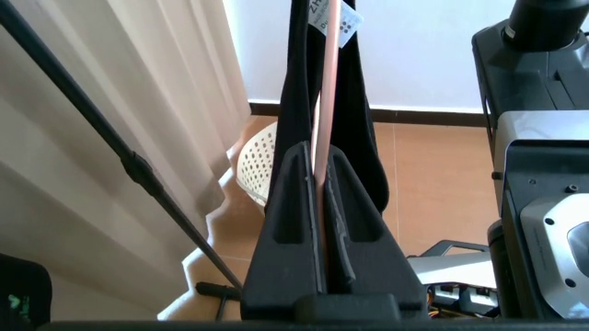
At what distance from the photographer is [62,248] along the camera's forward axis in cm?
64.5

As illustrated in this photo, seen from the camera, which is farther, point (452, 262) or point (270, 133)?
point (270, 133)

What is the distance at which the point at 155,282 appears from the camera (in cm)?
94.4

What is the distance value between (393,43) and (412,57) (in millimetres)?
117

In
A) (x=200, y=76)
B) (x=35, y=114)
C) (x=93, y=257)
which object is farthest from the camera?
(x=200, y=76)

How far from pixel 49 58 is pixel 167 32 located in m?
0.566

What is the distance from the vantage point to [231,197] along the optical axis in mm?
1441

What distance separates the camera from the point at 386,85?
148.6cm

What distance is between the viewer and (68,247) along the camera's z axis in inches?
25.89

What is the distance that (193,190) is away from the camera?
1038 mm

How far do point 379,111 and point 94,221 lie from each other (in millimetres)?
1393

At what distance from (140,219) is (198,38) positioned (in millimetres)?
580

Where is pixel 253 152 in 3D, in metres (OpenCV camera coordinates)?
(-0.156, -0.058, 1.233)

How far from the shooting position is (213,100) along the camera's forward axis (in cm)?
107.1

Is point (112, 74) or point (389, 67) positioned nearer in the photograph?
point (112, 74)

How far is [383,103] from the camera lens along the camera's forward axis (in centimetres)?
158.3

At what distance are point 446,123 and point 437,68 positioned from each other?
351 mm

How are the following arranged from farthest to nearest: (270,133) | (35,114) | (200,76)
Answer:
1. (270,133)
2. (200,76)
3. (35,114)

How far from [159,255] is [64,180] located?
0.411 metres

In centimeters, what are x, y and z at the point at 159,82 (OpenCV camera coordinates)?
(-36.8, -23.6, 82.9)

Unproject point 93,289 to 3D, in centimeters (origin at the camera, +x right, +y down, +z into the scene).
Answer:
(-49.6, 30.9, 73.8)

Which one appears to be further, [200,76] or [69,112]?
[200,76]

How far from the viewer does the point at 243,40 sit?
4.703ft
